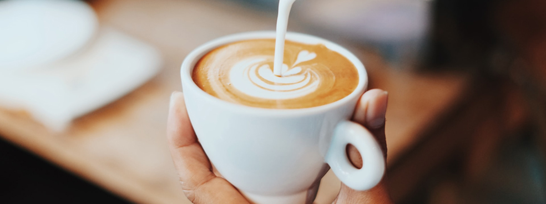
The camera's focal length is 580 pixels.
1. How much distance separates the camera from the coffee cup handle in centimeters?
Around 25.9 centimetres
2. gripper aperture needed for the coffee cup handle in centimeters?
Around 2.4 centimetres
